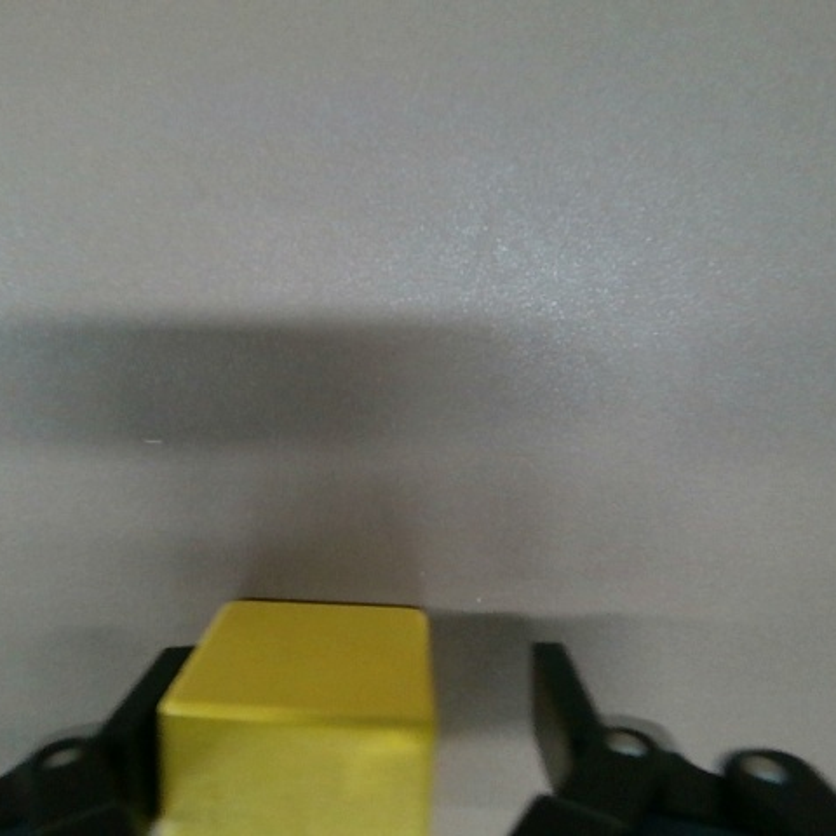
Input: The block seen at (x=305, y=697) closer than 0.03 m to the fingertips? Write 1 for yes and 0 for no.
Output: 0
